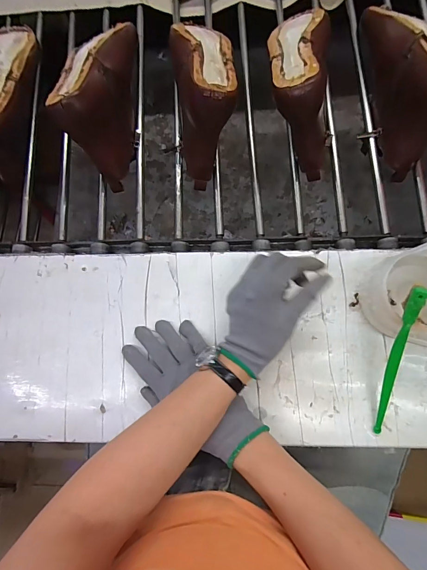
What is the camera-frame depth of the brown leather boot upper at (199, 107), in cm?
45.4
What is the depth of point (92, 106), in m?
0.437
